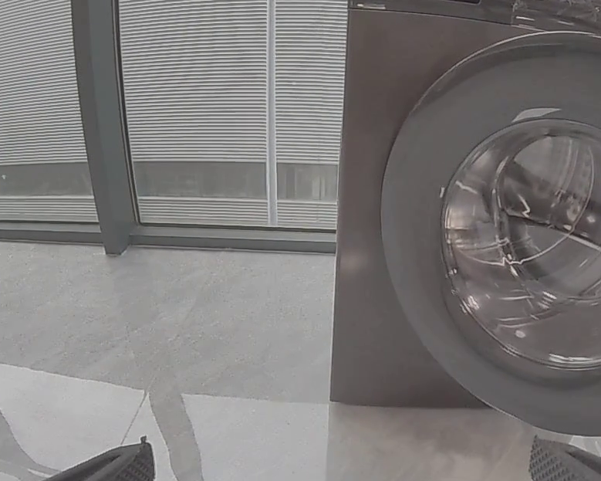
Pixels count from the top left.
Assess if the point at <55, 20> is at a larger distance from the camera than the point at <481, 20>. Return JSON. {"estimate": true}
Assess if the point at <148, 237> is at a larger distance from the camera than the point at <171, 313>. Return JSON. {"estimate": true}
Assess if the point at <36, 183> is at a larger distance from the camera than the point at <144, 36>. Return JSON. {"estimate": true}
